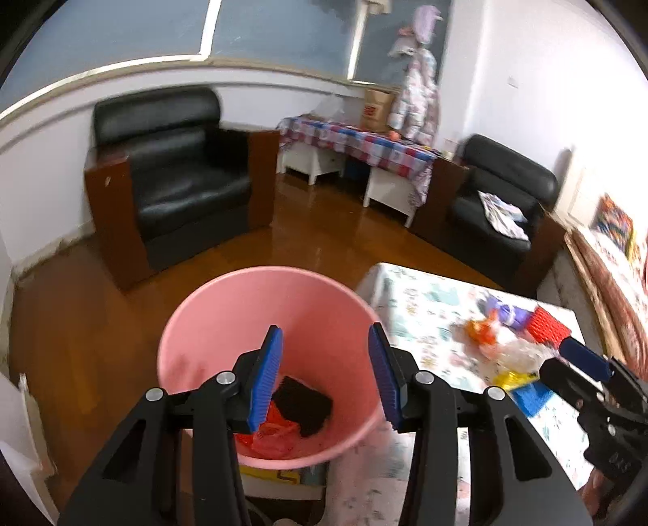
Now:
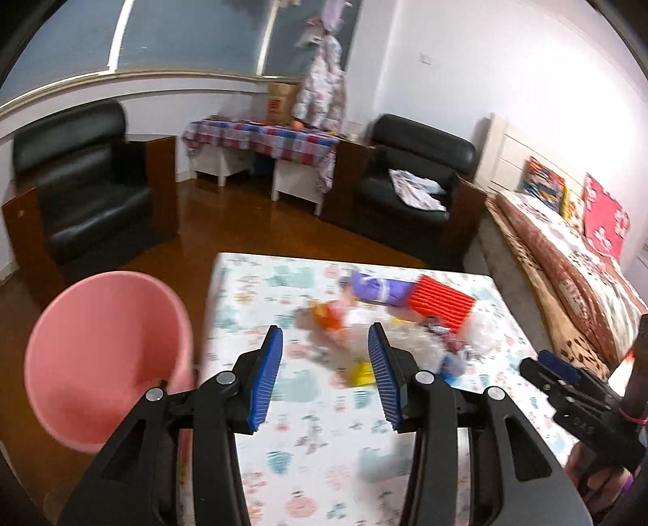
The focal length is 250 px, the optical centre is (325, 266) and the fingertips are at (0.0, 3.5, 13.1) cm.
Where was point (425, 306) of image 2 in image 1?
[538, 331]
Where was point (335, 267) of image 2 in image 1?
[474, 290]
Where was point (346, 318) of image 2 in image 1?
[498, 336]
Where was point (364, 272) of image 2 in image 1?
[496, 297]
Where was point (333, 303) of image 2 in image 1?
[487, 323]
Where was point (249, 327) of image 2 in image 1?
[419, 336]
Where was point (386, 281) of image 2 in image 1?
[513, 308]
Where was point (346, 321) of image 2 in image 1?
[498, 338]
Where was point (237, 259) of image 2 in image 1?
[397, 271]
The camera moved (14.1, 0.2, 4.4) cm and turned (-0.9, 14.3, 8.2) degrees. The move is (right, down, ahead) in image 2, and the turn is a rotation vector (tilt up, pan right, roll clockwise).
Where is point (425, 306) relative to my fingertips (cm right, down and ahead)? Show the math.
Same point in image 1: (538, 331)
Lens distortion: too large to triangulate
Depth by eye ~ 31.2 cm
Right of the camera ~ 13.3 cm
Down from the camera ~ 5.3 cm
From the fingertips = (right, down, depth) - fingertips = (13.3, 5.3, 31.2) - (0.0, 3.5, 13.1) = (13.3, 1.8, 18.1) cm
If I closed now, would that point be between the fingertips? no
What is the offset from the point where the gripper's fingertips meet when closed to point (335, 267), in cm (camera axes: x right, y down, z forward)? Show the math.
Same point in image 1: (474, 290)
Lens distortion: too large to triangulate
Depth by eye ~ 37.9 cm
Right of the camera = (x - centre x) * depth / focal length = (335 - 325) * 37.9 / 250 = 1.5 cm
Down from the camera = (y - centre y) * depth / focal length = (267 - 266) * 37.9 / 250 = 0.2 cm
From the fingertips = (right, down, depth) - fingertips = (1.5, 0.2, 37.9) - (0.0, 3.5, 13.1) = (1.5, -3.3, 24.8) cm
If I closed now, would that point be between the fingertips? no
